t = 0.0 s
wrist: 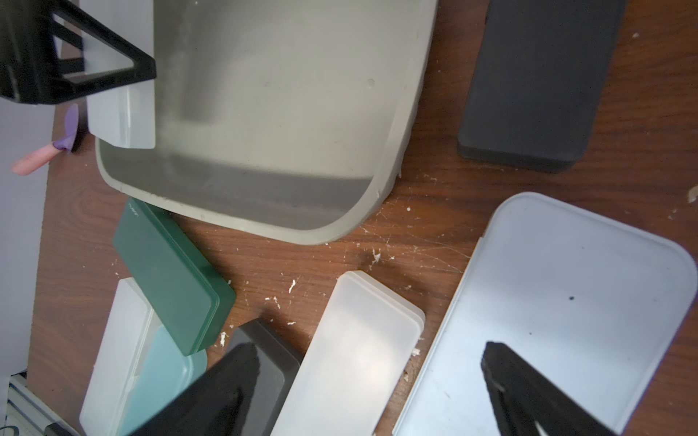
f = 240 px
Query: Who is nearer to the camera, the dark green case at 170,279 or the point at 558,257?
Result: point at 558,257
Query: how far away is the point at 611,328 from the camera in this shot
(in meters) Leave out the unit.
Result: 0.120
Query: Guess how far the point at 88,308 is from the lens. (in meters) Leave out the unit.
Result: 0.376
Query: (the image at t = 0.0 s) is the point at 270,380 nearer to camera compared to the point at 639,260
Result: no
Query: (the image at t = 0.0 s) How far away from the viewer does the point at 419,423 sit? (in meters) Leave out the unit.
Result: 0.151
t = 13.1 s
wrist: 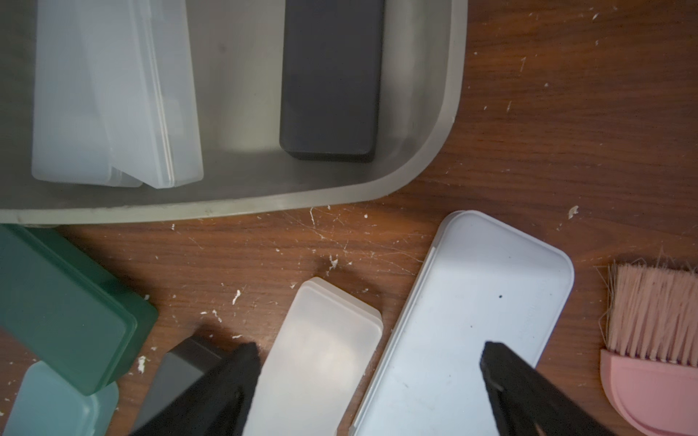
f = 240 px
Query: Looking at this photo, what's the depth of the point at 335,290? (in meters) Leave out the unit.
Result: 0.192
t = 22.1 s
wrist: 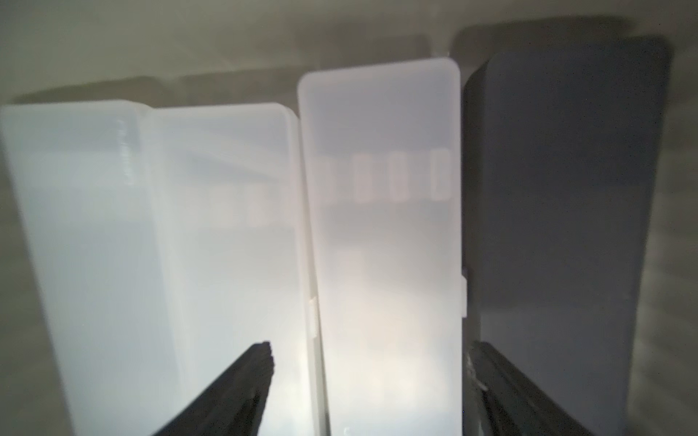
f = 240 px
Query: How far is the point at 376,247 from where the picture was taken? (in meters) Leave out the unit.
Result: 0.134
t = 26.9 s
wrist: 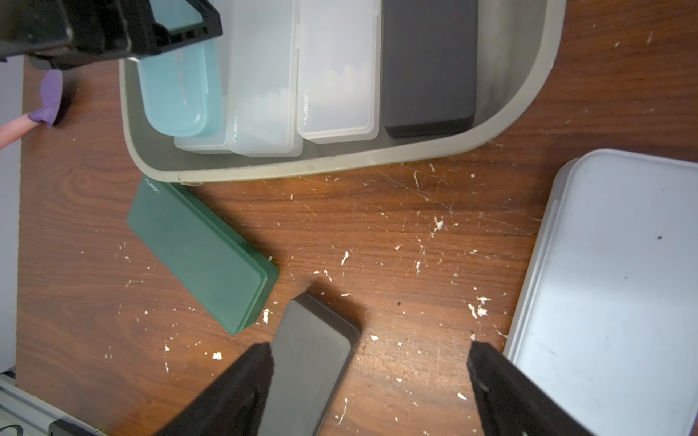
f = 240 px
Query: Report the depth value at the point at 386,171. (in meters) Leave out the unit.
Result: 0.218
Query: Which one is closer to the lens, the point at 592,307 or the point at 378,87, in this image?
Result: point at 592,307
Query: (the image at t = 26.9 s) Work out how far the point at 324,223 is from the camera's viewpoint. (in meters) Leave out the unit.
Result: 0.236
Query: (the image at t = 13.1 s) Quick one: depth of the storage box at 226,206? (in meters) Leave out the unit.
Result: 0.138
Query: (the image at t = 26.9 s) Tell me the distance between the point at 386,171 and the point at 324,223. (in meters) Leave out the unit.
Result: 0.075
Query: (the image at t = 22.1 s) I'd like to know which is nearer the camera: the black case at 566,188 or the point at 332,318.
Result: black case at 566,188
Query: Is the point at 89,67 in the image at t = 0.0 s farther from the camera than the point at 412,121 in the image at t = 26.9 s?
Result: yes
